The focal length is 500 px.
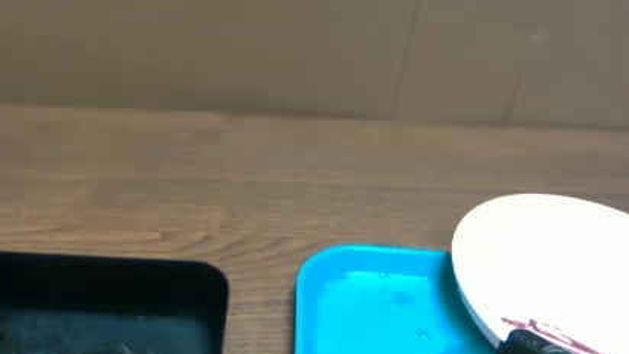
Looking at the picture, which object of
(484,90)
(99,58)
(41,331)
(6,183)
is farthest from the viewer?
(484,90)

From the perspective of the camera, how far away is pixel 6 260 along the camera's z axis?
0.285 metres

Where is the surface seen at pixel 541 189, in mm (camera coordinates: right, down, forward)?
(220, 13, 513)

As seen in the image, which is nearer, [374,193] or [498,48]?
[374,193]

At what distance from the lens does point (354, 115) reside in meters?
0.629

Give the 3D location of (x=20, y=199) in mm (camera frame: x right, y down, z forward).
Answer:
(-259, 20, 410)

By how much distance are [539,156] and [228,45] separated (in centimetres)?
37.2

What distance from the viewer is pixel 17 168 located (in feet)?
1.480

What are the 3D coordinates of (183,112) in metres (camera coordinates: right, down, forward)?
(-0.162, -0.080, 0.600)

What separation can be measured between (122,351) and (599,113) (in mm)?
623

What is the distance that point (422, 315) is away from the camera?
341mm

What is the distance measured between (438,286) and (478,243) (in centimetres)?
4.2

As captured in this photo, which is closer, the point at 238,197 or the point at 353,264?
the point at 353,264

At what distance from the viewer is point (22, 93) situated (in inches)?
22.99

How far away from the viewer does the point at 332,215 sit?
1.439 feet

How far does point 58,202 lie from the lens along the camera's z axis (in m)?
0.411

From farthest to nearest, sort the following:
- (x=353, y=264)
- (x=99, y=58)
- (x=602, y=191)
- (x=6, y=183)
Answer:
1. (x=99, y=58)
2. (x=602, y=191)
3. (x=6, y=183)
4. (x=353, y=264)

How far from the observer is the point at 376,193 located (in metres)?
0.479

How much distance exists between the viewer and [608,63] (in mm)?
618

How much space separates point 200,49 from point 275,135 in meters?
0.134

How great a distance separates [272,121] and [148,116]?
15.0 cm

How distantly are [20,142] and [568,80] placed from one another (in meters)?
0.633

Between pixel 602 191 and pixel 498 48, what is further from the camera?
pixel 498 48
